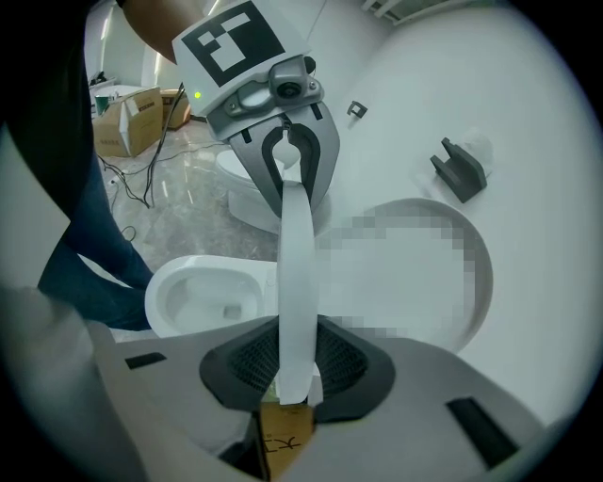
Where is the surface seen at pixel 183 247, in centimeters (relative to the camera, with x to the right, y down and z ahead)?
(-78.4, 2.7, 77.3)

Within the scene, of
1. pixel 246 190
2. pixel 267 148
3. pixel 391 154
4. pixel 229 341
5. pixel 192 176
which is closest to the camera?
pixel 229 341

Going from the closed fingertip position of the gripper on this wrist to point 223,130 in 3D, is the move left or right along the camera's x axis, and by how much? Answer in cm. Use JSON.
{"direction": "left", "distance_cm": 6.2}

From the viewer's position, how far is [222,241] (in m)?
0.932

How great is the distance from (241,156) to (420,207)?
32.9 centimetres

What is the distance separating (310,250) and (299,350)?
0.235 feet

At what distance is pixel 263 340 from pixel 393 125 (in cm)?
105.6

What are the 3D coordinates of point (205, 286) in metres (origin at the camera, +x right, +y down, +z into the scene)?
(-0.405, 0.183, 0.515)

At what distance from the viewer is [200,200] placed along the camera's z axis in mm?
996

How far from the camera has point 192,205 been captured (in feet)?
3.086

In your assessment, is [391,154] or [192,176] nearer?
[391,154]

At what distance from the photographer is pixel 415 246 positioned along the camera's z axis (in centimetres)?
24.4

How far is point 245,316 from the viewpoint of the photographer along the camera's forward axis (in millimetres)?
584

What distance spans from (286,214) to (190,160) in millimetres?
1768

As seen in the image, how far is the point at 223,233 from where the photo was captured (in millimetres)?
962

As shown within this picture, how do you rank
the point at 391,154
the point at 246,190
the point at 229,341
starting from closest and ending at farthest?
the point at 229,341, the point at 391,154, the point at 246,190

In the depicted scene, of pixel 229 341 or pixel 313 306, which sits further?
pixel 313 306

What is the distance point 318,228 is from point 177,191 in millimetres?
1231

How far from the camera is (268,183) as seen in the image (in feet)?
0.426

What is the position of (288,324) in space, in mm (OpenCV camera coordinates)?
(-9, 54, 86)

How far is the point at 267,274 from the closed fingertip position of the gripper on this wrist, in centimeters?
43.5

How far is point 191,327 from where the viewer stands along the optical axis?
1.389 ft

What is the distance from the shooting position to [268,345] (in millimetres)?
76

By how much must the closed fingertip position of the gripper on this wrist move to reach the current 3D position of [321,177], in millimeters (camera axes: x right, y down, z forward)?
(26, -119, 28)

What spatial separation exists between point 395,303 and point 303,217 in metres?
0.276

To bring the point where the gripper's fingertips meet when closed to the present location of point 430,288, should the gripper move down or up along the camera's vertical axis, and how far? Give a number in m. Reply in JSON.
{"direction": "down", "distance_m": 0.030}
